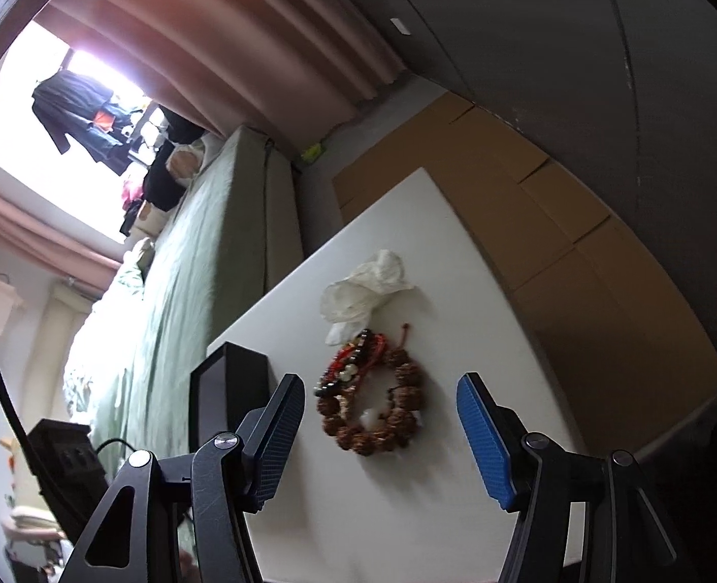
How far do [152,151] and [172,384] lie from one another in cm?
234.7

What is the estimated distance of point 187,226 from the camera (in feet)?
3.561

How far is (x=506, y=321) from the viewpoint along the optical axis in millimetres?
190

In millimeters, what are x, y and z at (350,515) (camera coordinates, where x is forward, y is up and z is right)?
(205, -179, -9)

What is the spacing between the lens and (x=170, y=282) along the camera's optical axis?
914 millimetres

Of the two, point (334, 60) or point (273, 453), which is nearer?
point (273, 453)

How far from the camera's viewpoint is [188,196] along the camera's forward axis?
1421 mm

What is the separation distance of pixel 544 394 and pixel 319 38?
157.0 centimetres

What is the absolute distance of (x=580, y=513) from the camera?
0.106 metres

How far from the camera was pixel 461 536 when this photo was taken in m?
0.147

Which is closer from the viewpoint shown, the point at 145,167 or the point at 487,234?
the point at 487,234

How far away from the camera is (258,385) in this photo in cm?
32.9

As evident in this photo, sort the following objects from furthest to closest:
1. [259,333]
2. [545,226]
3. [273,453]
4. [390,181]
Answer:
[390,181], [545,226], [259,333], [273,453]

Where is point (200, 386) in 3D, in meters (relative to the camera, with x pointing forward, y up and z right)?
(0.363, -0.122, -0.209)

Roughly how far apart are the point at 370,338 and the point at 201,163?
5.671ft

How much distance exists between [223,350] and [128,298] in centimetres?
144.9

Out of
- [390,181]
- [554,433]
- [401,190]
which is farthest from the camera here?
[390,181]

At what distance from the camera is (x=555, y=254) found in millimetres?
586

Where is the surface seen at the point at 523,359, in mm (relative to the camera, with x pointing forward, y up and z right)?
(172, -42, 102)

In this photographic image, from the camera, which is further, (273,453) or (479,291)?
(479,291)

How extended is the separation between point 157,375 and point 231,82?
4.351 feet

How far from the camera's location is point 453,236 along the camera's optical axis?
24.8 centimetres

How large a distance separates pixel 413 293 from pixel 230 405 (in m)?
0.210
